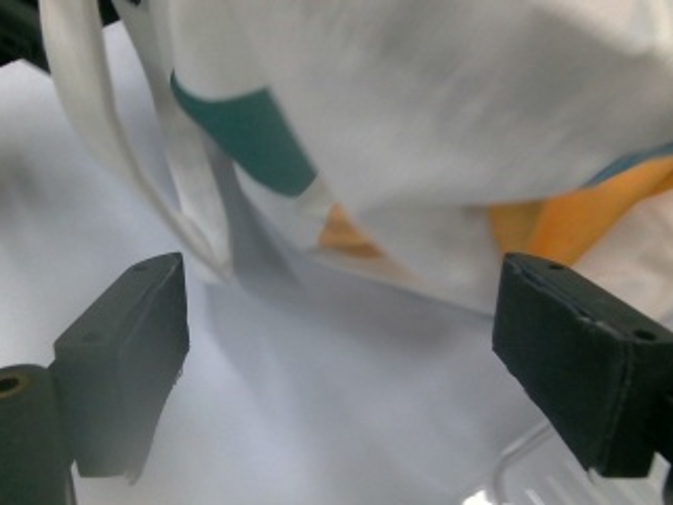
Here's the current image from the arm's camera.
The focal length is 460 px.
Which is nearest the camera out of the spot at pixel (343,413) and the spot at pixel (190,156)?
the spot at pixel (343,413)
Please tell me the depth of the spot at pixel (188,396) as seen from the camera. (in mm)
~210 mm
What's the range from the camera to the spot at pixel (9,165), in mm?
~315 mm
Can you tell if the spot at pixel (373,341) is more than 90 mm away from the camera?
yes
